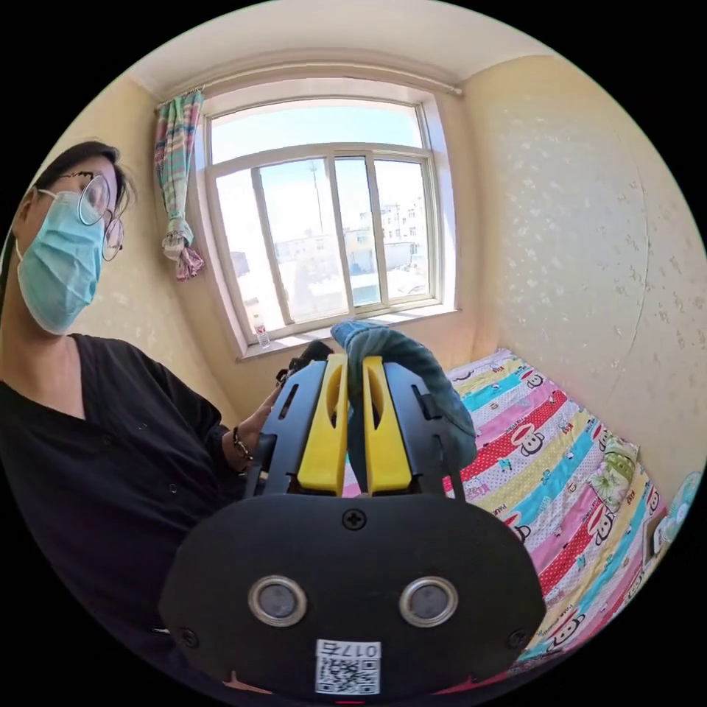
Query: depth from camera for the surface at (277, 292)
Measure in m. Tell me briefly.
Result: About 1.45 metres from the camera.
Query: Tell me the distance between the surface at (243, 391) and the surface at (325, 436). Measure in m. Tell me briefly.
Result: ~1.74 metres
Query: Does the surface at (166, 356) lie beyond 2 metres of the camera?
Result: No
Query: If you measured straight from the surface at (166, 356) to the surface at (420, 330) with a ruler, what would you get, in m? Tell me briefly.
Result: About 1.85 metres, straight-line.
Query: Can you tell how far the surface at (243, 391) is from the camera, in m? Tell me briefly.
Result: It's about 1.56 metres away.
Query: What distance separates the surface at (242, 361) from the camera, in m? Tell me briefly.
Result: It's 1.43 metres away.
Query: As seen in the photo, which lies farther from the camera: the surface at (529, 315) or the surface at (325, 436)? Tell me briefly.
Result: Farther: the surface at (529, 315)
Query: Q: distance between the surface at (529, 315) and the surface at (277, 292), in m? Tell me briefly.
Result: Around 1.96 metres.
